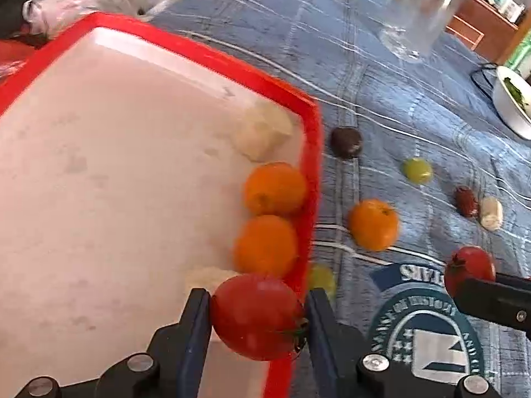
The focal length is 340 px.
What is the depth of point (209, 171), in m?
0.216
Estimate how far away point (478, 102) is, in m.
0.450
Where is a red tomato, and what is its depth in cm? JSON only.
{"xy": [256, 315], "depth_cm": 10.3}
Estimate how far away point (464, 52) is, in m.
0.557
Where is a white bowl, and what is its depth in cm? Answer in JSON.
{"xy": [530, 122], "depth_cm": 39.3}
